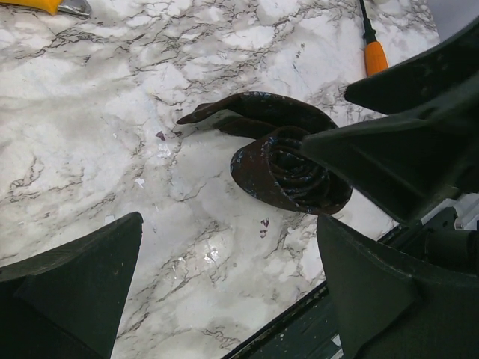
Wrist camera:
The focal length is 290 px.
The orange-handled screwdriver or the looped fabric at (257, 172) — which is the hand nearer to?
closer: the looped fabric

